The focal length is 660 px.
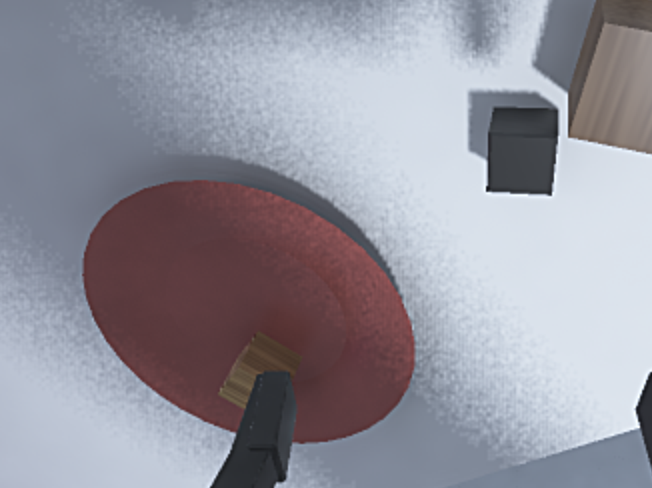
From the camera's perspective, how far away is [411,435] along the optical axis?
1.151 ft

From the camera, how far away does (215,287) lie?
0.321 metres

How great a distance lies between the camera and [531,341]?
29.1cm

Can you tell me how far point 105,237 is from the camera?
307 mm

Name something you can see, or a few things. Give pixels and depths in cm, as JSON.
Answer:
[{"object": "block", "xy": [523, 151], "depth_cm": 21.8}, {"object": "cube", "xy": [645, 75], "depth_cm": 18.2}, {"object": "plate", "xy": [239, 283], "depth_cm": 31.5}]

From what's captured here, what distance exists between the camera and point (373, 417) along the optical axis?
12.90 inches

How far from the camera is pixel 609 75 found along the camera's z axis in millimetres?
185

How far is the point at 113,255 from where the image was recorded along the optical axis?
0.314 meters
